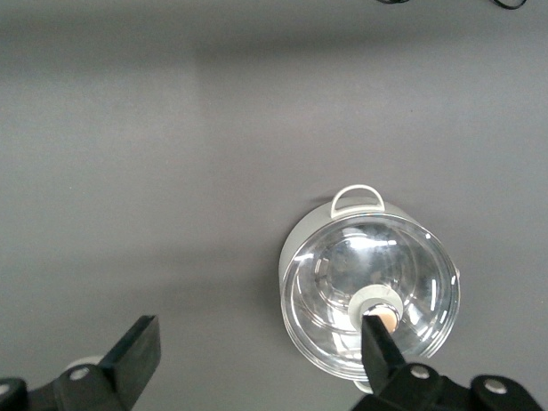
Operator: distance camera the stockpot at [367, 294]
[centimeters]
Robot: 41.8 centimeters
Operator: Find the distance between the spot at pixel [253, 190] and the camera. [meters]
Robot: 0.571 meters
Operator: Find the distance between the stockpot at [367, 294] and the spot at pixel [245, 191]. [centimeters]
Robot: 26.0 centimeters
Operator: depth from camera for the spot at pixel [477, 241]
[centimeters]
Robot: 57.8 centimeters
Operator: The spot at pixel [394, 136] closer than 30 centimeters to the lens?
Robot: No
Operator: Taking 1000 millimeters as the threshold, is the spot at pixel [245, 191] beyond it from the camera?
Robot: No
